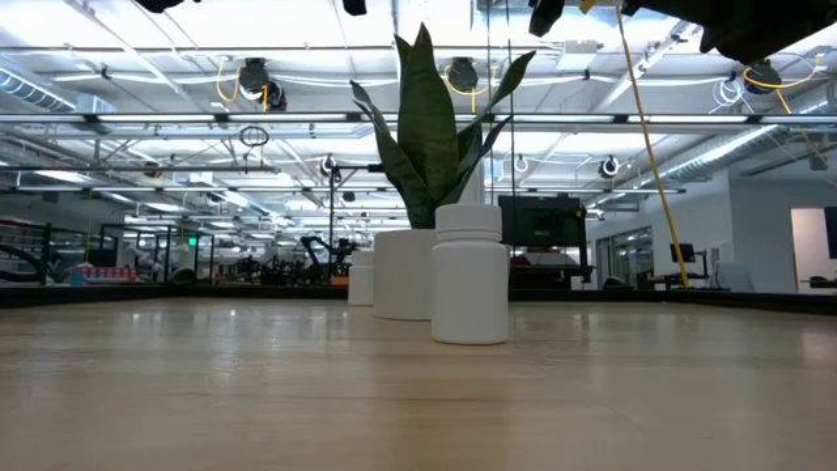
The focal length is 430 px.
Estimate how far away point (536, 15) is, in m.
0.382
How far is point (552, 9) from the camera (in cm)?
39.0
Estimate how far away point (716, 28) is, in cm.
32.3
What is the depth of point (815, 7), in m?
0.304
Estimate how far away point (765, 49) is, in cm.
34.1
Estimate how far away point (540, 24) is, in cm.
39.1
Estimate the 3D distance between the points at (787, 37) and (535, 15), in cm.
19.1
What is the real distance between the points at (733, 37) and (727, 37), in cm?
0.7
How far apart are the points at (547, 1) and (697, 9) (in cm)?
12.7
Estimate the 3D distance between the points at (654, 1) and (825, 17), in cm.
12.0
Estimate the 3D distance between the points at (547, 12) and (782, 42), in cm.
18.2
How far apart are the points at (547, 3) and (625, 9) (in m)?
0.079
